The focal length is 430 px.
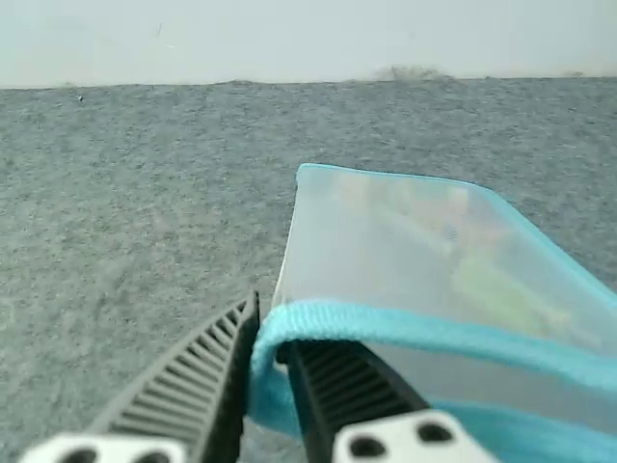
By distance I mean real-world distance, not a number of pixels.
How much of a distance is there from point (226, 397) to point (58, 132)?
0.996 ft

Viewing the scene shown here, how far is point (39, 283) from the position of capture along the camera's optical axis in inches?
9.34

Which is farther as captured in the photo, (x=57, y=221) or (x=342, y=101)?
(x=342, y=101)

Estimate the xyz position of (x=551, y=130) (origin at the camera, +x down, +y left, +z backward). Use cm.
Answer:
(-7.1, -16.9, -30.2)

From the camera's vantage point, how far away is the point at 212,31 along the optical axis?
13.39 inches

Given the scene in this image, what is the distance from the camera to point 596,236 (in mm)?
241

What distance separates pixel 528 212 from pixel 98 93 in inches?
12.90

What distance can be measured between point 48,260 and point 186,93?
0.555 feet

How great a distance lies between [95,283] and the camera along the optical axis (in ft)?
0.772

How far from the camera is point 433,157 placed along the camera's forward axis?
288 millimetres

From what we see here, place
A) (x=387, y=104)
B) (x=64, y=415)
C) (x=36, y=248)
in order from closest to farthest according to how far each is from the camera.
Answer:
(x=64, y=415), (x=36, y=248), (x=387, y=104)

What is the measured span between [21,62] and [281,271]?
0.294m

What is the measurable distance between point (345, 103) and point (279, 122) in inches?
2.16

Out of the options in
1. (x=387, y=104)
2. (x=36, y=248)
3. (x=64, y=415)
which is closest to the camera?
(x=64, y=415)

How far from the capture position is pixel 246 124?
31.7 cm

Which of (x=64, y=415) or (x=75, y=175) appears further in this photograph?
(x=75, y=175)

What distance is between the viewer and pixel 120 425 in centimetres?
7.6

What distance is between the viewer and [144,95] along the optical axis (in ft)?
1.139

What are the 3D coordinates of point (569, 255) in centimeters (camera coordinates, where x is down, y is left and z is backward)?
(1.1, -14.0, -23.4)

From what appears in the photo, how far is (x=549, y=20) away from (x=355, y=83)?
0.156 meters

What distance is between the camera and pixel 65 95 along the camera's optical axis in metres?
0.350

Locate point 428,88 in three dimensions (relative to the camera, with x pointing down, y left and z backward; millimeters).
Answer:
(-114, -95, -342)

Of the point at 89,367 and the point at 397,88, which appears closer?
the point at 89,367
